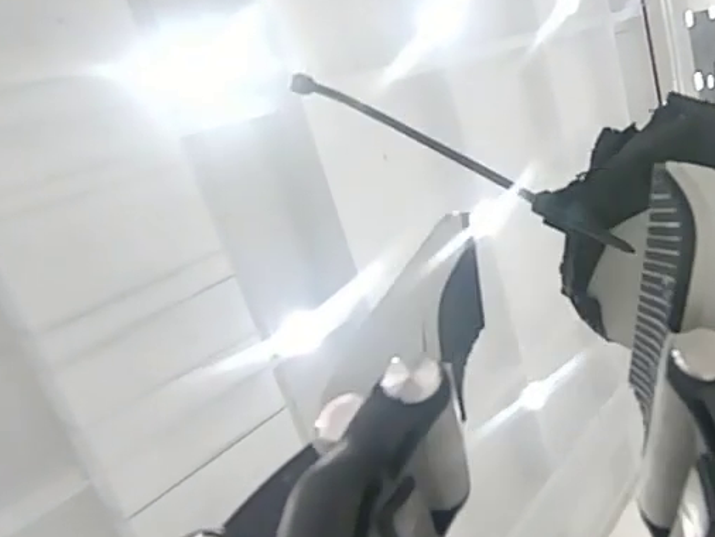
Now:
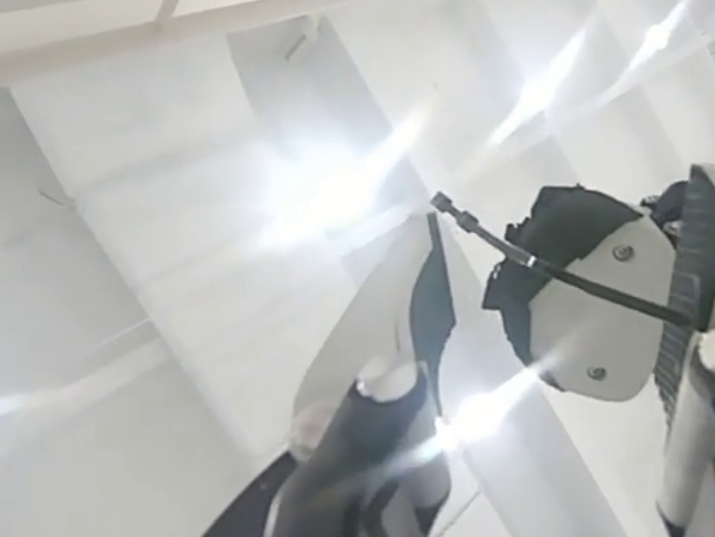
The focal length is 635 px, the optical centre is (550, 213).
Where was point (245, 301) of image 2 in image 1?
[50, 159]
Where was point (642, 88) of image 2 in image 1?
[543, 48]
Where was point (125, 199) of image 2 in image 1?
out of view
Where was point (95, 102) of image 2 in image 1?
out of view
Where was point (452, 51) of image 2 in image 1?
out of view
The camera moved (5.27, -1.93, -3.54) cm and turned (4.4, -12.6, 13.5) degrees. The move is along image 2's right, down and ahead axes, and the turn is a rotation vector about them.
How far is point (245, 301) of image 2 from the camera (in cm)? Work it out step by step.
Match in image 1: (50, 159)
Lens distortion: small
Without the rotation = (50, 159) rotated by (-4.4, 12.6, -13.5) degrees = (250, 300)
Shift in x = 250 − 245 = 5 px, too small to triangulate
Depth by eye ≈ 454.4 cm
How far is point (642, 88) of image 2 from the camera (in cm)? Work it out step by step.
Match in image 1: (543, 48)
Lens distortion: small
Without the rotation = (543, 48) rotated by (-4.4, 12.6, -13.5) degrees = (649, 86)
Shift in x = 649 − 642 = 7 px, too small to triangulate
Depth by eye ≈ 622.2 cm
